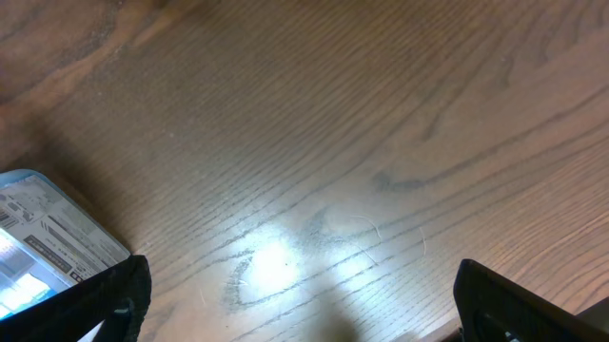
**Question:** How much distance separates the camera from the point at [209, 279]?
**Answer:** 26.7 centimeters.

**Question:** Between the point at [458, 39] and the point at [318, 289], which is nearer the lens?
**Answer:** The point at [458, 39].

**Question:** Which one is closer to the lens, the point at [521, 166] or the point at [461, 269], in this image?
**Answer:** The point at [461, 269].

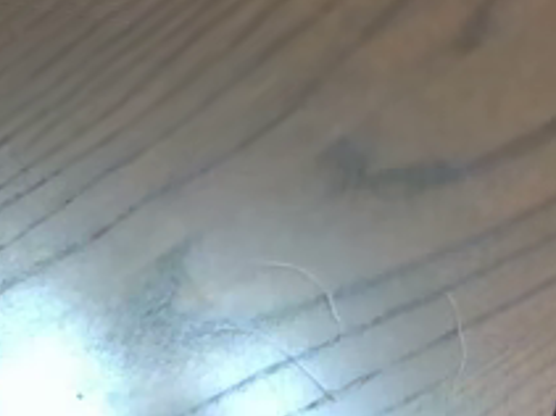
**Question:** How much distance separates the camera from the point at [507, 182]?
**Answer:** 28.2 centimeters.

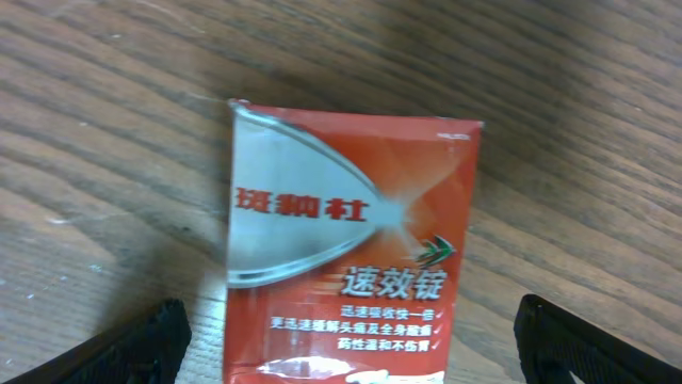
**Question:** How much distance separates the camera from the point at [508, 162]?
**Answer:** 13.0 centimeters.

